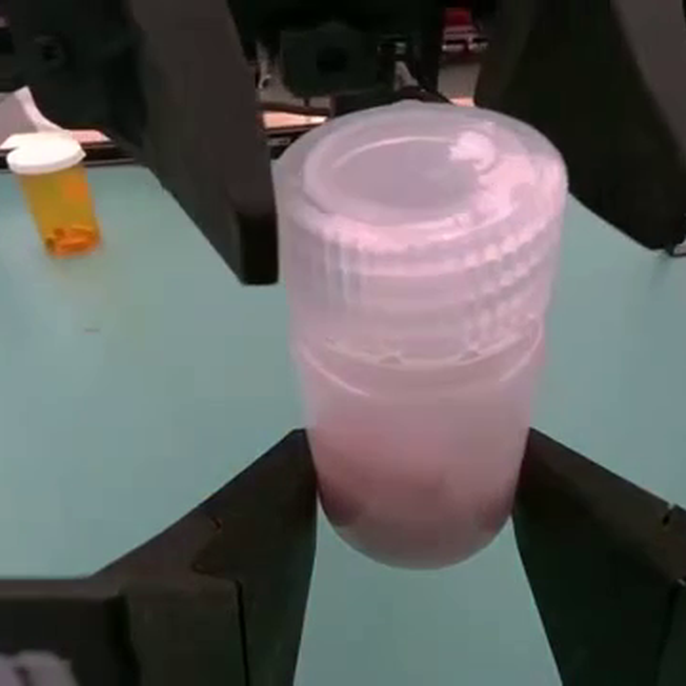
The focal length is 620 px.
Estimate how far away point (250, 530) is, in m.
0.068
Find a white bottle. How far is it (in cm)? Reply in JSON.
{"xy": [420, 187], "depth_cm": 6.7}
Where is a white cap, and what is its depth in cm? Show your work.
Location: (48, 153)
Edges: (10, 154), (82, 154)
Size in the image = 82 − 10 = 72 px
Real size ≈ 4.6 cm
Distance = focal length × real size ÷ size in the image = 620 × 4.6 ÷ 72 = 39.6 cm
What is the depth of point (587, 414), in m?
0.273
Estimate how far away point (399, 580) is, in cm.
21.2
